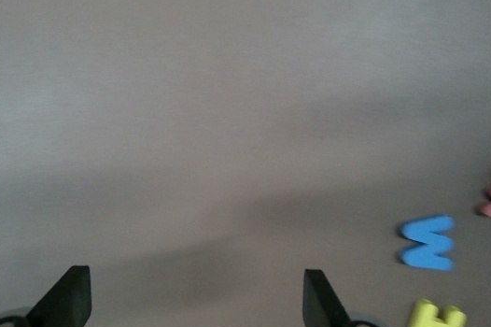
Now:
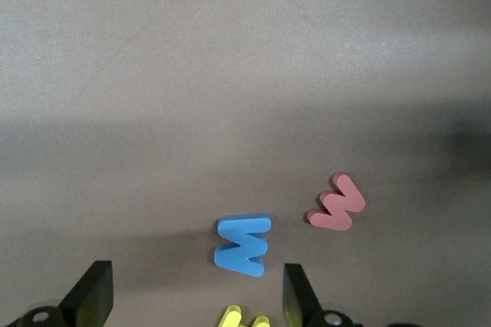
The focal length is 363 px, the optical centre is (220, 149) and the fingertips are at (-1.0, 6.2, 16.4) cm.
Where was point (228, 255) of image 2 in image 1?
[416, 254]
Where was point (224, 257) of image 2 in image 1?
[412, 255]
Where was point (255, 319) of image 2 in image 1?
[445, 310]
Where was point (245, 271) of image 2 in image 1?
[434, 266]
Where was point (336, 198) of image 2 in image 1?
out of view
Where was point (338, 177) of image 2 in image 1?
out of view
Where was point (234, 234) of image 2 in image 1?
[419, 234]
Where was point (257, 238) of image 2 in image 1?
[440, 235]
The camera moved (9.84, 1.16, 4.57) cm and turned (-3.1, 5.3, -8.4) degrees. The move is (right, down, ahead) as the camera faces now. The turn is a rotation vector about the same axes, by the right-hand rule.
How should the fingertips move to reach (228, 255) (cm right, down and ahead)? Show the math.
In image 1: (416, 254)
Lens distortion: small
Without the rotation = (416, 254) rotated by (3.1, -5.3, 8.4) degrees = (357, 253)
Shift in x = 357 - 228 = 129 px
Pixels from centre = 357 - 220 = 137 px
Depth = (focal length * move right - pixels from centre * move ahead) / shift = (363 * 9.84 - 137 * 4.57) / 129 = (3571.92 - 626.09) / 129 = 2945.83 / 129 = 22.8 cm
Right of the camera = (x - centre x) * depth / focal length = (228 - 220) * 22.8 / 363 = 0.5 cm
Down from the camera = (y - centre y) * depth / focal length = (255 - 149) * 22.8 / 363 = 6.7 cm
Offset = (right, down, depth) - fingertips = (0.5, 6.7, 22.8) - (-1.0, 6.2, 16.4) = (1.5, 0.5, 6.4) cm
Between the fingers? no
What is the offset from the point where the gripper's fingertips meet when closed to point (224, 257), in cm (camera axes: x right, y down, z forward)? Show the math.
In image 1: (412, 255)
Lens distortion: small
Without the rotation = (412, 255) rotated by (3.1, -5.3, 8.4) degrees = (354, 253)
Shift in x = 354 - 224 = 130 px
Pixels from centre = 354 - 220 = 134 px
Depth = (focal length * move right - pixels from centre * move ahead) / shift = (363 * 9.84 - 134 * 4.57) / 130 = (3571.92 - 612.38) / 130 = 2959.54 / 130 = 22.8 cm
Right of the camera = (x - centre x) * depth / focal length = (224 - 220) * 22.8 / 363 = 0.3 cm
Down from the camera = (y - centre y) * depth / focal length = (257 - 149) * 22.8 / 363 = 6.8 cm
Offset = (right, down, depth) - fingertips = (0.3, 6.8, 22.8) - (-1.0, 6.2, 16.4) = (1.3, 0.6, 6.4) cm
Between the fingers? no
